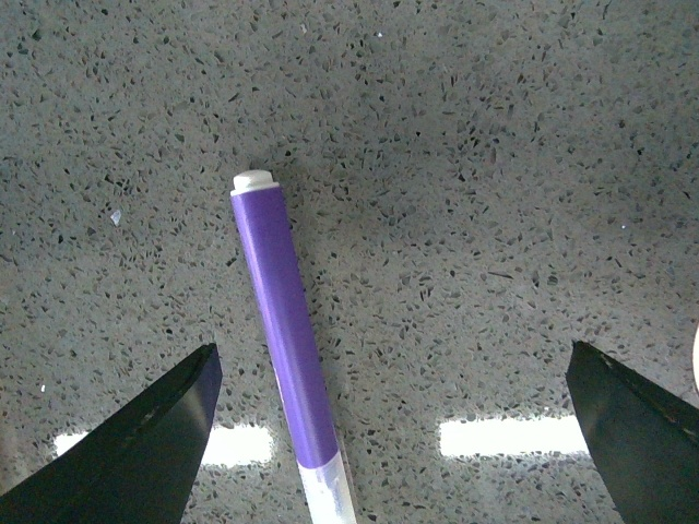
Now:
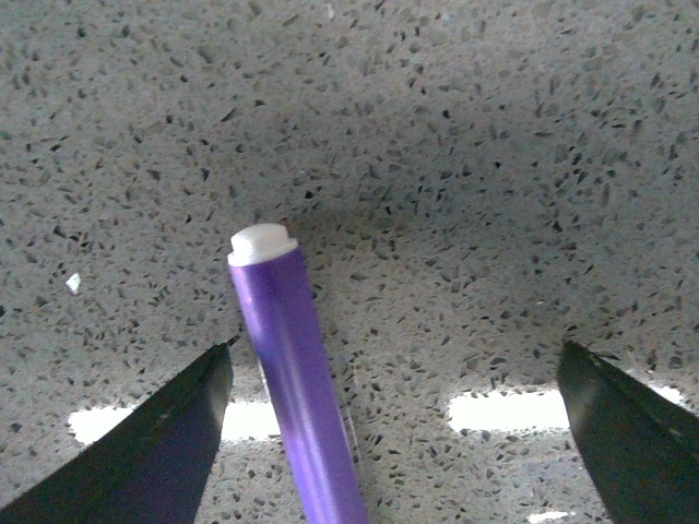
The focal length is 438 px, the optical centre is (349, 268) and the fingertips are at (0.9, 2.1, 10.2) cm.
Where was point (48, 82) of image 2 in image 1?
[110, 73]
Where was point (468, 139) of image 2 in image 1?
[397, 115]
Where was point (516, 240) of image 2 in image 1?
[433, 187]
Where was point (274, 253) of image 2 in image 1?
[263, 187]
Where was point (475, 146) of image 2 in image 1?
[402, 120]
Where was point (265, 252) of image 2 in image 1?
[257, 185]
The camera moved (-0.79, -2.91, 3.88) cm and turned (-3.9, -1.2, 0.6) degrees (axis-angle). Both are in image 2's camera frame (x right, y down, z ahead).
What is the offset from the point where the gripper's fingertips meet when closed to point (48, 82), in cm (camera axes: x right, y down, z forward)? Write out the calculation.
Match in image 1: (110, 73)
Lens distortion: small
Without the rotation = (110, 73) rotated by (3.9, 1.2, -0.6) degrees = (112, 41)
Parallax in x = 112 - 48 = 64 px
Pixels from centre = 112 - 349 = -237 px
Depth = (focal length * move right - pixels from centre * move ahead) / parallax = (438 * (-0.79) - (-237) * 3.88) / 64 = (-346.02 - (-919.56)) / 64 = 573.54 / 64 = 9.0 cm
Right of the camera = (x - centre x) * depth / focal length = (48 - 349) * 9.0 / 438 = -6.2 cm
Down from the camera = (y - centre y) * depth / focal length = (82 - 268) * 9.0 / 438 = -3.8 cm
Offset = (right, down, depth) - fingertips = (-6.2, -3.8, 9.0) - (0.9, 2.1, 10.2) = (-7.1, -5.9, -1.2) cm
Is that point where the fingertips would close? no
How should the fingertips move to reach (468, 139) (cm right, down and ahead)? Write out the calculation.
Match in image 1: (397, 115)
Lens distortion: small
Without the rotation = (397, 115) rotated by (3.9, 1.2, -0.6) degrees = (406, 80)
Parallax in x = 406 - 468 = -62 px
Pixels from centre = 406 - 349 = 57 px
Depth = (focal length * move right - pixels from centre * move ahead) / parallax = (438 * (-0.79) - 57 * 3.88) / (-62) = (-346.02 - 221.16) / (-62) = -567.18 / (-62) = 9.1 cm
Right of the camera = (x - centre x) * depth / focal length = (468 - 349) * 9.1 / 438 = 2.5 cm
Down from the camera = (y - centre y) * depth / focal length = (139 - 268) * 9.1 / 438 = -2.7 cm
Offset = (right, down, depth) - fingertips = (2.5, -2.7, 9.1) - (0.9, 2.1, 10.2) = (1.6, -4.8, -1.1) cm
Is that point where the fingertips would close? no
